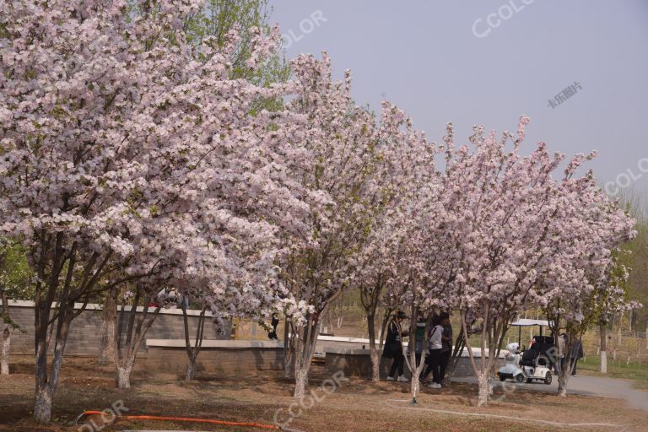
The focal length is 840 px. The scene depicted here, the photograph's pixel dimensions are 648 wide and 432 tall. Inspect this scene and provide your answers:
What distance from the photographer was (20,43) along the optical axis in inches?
397

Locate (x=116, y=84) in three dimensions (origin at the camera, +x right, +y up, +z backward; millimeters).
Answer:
(-2506, 1581, -10109)

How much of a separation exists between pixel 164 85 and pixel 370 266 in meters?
9.01

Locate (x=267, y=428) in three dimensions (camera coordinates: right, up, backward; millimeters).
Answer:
(-851, -3171, -12539)

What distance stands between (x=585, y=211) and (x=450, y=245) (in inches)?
137

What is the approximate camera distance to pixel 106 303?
22344 millimetres

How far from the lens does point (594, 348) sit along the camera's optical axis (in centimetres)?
5953

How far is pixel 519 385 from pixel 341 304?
103ft

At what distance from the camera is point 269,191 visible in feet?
37.3

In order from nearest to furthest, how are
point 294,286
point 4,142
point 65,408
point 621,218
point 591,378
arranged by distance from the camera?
point 4,142 → point 65,408 → point 294,286 → point 621,218 → point 591,378

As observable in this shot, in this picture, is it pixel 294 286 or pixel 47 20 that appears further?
pixel 294 286

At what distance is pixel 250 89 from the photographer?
37.4 ft

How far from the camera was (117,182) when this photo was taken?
967 cm

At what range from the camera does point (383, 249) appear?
60.1 ft

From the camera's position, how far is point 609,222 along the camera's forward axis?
74.3 ft

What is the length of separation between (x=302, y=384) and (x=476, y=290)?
4569 mm

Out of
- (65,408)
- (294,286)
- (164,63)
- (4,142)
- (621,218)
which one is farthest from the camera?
(621,218)

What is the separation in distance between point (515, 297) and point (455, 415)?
3.82 m

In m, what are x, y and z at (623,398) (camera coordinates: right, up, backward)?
(8.60, -5.24, -24.06)

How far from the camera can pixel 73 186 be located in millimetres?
9711

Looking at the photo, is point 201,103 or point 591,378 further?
point 591,378

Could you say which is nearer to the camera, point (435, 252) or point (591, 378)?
point (435, 252)

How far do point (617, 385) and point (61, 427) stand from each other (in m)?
24.0
